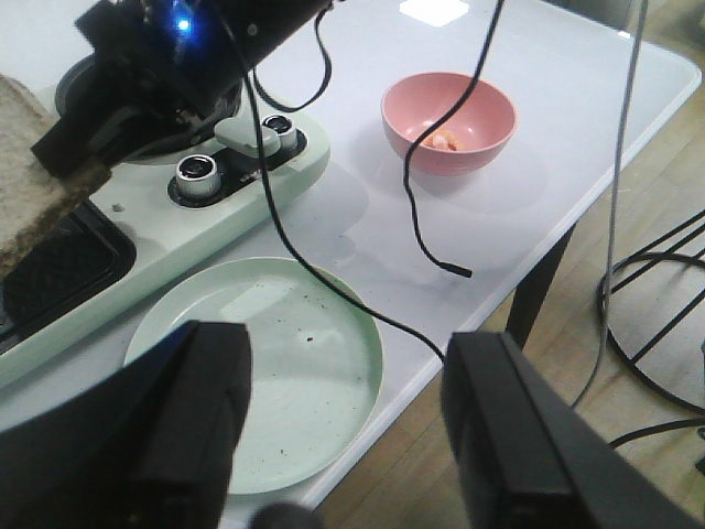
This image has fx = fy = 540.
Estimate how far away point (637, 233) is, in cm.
167.4
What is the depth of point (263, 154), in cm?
40.7
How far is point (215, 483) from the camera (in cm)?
8.5
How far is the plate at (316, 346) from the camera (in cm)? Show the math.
Physical span ≈ 18.0 cm
Edge pixels: (196, 274), (340, 454)
Apparent span = √((340 - 196)² + (454 - 274)²) = 231 px
Distance = focal length · physical span / apparent span = 540 · 18.0 / 231 = 42.1 cm
